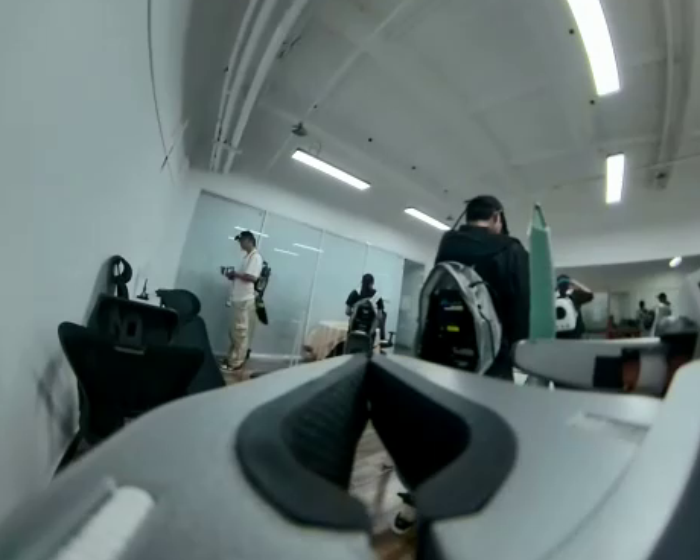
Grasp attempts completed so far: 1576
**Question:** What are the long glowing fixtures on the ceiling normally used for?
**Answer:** Lighting the room

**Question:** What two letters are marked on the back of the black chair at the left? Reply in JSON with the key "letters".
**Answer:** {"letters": "NU"}

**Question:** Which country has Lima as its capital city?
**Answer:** Peru

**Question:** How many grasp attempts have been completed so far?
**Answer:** So far, 1576 grasp attempts have been completed.

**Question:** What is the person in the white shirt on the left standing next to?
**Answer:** A glass wall

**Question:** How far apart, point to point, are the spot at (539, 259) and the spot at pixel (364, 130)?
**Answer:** About 3.71 m.

